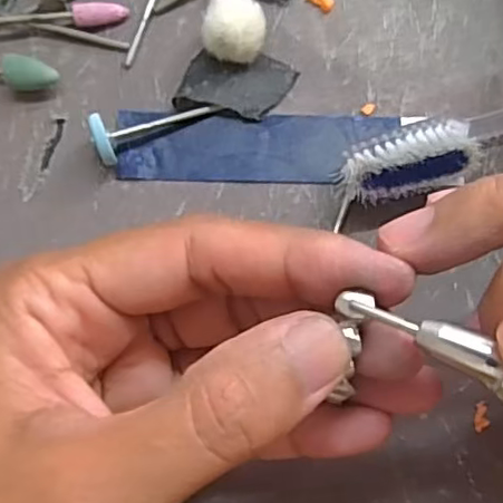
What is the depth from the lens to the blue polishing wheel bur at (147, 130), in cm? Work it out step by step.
Edge pixels: (86, 121), (216, 114)
Real size parallel to the image plane ≈ 3.8 cm
Size in the image = sqrt((216 - 86)^2 + (121 - 114)^2) = 130 px
Focal length ≈ 670 px
Distance = focal length * real size / size in the image = 670 * 3.8 / 130 = 19.6 cm
